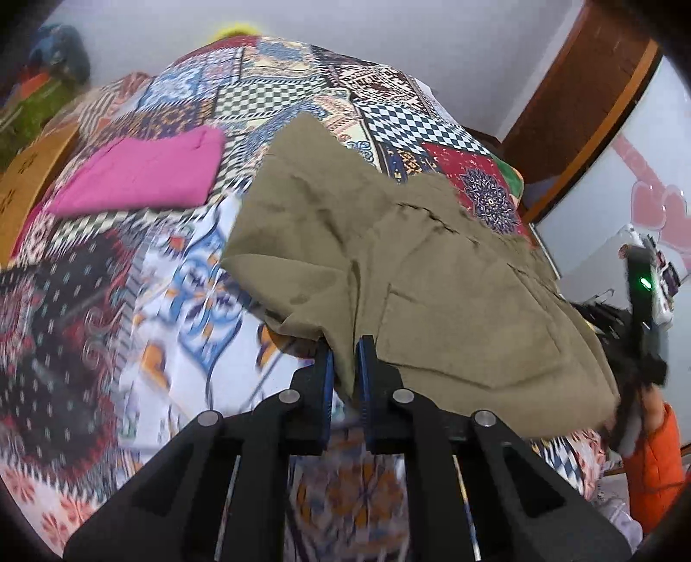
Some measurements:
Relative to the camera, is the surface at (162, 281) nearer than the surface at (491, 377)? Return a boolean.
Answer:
False
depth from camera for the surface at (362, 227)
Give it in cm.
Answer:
About 17.1 cm.
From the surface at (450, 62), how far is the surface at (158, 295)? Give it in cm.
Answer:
About 194.9 cm.
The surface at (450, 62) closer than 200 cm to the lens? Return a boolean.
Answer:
True
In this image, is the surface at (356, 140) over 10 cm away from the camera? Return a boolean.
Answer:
True
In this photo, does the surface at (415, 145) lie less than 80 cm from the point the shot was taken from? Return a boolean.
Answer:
True
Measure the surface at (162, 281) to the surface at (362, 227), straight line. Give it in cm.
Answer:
About 16.3 cm.
